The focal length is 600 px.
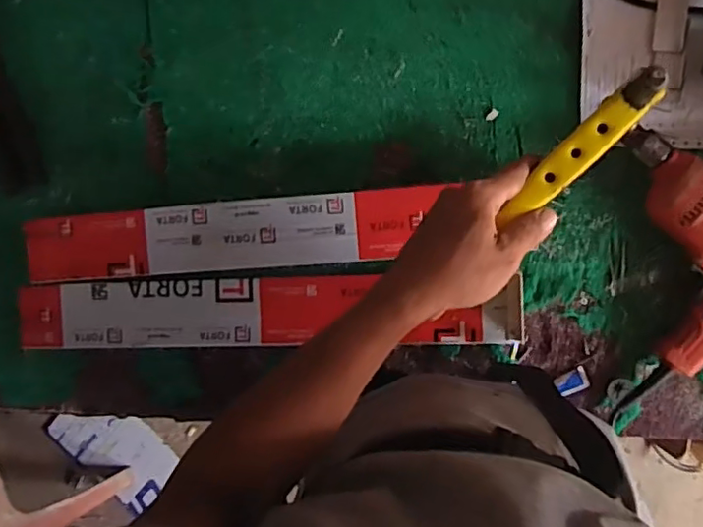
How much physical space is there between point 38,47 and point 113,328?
33.5 cm

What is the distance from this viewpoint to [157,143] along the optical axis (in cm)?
71.6

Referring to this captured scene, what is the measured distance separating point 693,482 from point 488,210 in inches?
45.98

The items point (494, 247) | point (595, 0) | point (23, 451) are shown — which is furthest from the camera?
point (23, 451)

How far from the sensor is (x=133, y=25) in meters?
0.706

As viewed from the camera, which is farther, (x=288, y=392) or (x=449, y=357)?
(x=449, y=357)

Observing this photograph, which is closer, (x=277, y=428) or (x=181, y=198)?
(x=277, y=428)

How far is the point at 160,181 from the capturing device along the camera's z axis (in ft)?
2.373

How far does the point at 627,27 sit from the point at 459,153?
8.50 inches

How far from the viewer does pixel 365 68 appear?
0.674 m

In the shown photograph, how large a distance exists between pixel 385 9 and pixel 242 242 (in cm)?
30.3

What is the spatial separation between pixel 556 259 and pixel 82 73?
57.7cm

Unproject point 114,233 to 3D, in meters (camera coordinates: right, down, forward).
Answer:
(-0.271, -0.034, 0.694)

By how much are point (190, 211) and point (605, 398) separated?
0.506 metres

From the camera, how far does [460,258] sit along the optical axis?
1.283ft

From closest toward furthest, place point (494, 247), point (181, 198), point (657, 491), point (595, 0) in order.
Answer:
point (494, 247)
point (595, 0)
point (181, 198)
point (657, 491)

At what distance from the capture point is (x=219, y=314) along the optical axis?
68.3cm

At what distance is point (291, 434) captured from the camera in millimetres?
408

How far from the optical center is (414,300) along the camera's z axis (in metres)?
0.391

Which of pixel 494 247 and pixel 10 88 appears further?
pixel 10 88

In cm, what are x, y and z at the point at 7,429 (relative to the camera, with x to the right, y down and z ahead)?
(-88.1, 42.4, 155.8)

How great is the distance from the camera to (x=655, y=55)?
620mm

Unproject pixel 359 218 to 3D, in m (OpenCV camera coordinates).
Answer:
(0.009, -0.049, 0.655)
